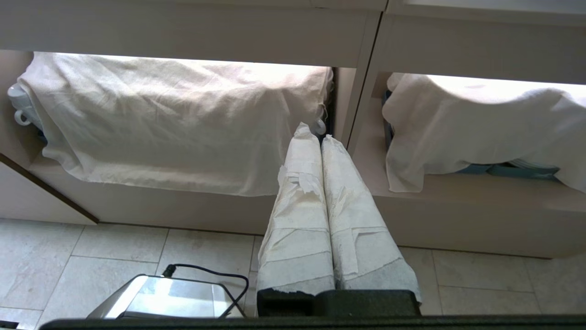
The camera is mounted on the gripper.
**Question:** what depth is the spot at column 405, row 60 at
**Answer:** 15.9 in

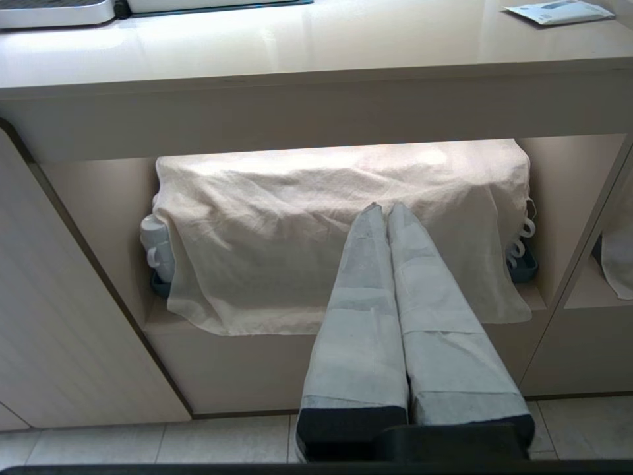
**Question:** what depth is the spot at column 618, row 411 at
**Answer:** 40.6 in

